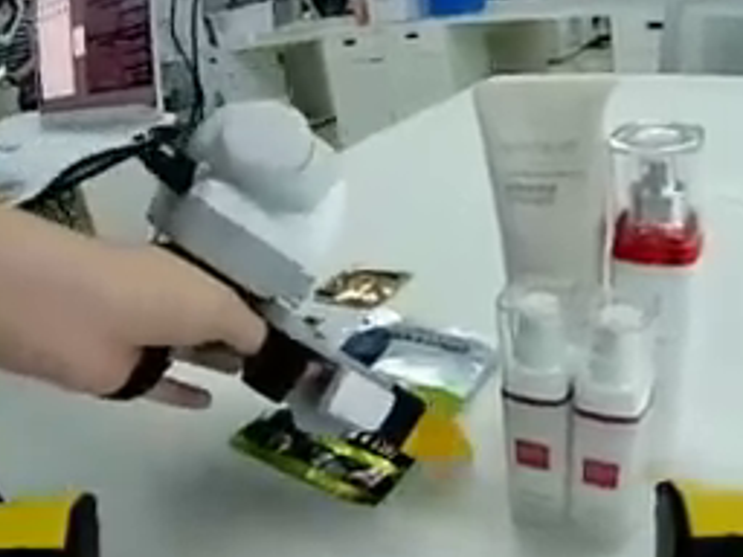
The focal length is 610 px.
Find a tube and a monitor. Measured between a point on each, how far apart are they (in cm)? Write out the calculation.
Tube: pixel (541, 120), depth ≈ 24.0 cm
Monitor: pixel (97, 21), depth ≈ 70.0 cm
Difference across the image ≈ 47.9 cm
Depth difference = 70.0 - 24.0 = 46.0 cm
Straight-line distance = √(difference across the image² + depth difference²) = √(47.9² + 46.0²) = 66.4 cm
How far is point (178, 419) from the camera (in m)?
0.38
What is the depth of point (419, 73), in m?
2.74
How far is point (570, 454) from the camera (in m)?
0.22
